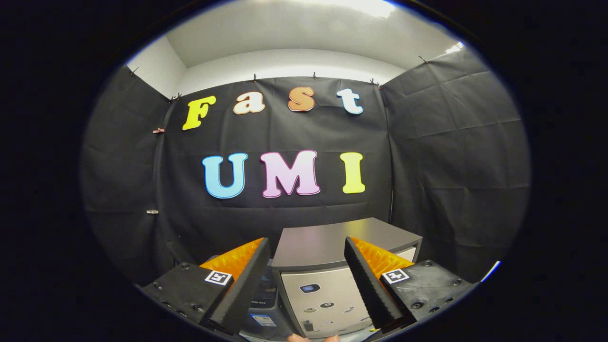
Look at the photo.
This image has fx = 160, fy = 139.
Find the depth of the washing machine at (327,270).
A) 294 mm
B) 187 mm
A)
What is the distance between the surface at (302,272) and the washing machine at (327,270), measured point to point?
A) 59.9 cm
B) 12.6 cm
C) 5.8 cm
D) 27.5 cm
C)
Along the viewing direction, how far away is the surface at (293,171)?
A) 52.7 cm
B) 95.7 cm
B)
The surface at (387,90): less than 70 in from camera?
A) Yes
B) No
A)
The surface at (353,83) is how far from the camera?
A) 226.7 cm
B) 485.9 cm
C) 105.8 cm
C)
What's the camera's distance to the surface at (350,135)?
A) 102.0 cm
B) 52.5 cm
A)
